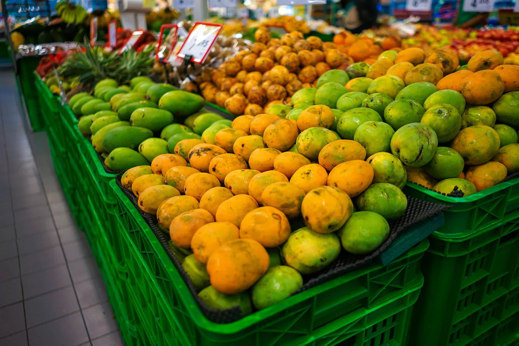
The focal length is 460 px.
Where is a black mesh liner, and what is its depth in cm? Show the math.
Pixel: (315, 279)
Edges: (178, 266), (450, 207)
Size in the image = √((450 - 178)² + (266 - 207)²) = 278 px
True size ≈ 51.8 cm
Distance = focal length · true size / size in the image = 460 · 51.8 / 278 = 85.7 cm
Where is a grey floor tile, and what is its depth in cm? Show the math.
Pixel: (50, 306)
Edges: (25, 316), (75, 296)
Size in the image = √((75 - 25)² + (316 - 296)²) = 54 px
True size ≈ 17.3 cm
Distance = focal length · true size / size in the image = 460 · 17.3 / 54 = 147.4 cm
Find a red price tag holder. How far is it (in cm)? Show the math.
Pixel: (200, 41)
Edges: (182, 59), (214, 23)
Size in the image = √((214 - 182)² + (59 - 23)²) = 48 px
True size ≈ 17.3 cm
Distance = focal length · true size / size in the image = 460 · 17.3 / 48 = 165.8 cm
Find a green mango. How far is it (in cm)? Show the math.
Pixel: (226, 300)
Edges: (198, 294), (252, 306)
Size in the image = √((252 - 198)² + (306 - 294)²) = 55 px
True size ≈ 9.6 cm
Distance = focal length · true size / size in the image = 460 · 9.6 / 55 = 80.3 cm
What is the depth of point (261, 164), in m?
1.017
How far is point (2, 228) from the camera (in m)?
1.915
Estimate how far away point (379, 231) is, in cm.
84.9
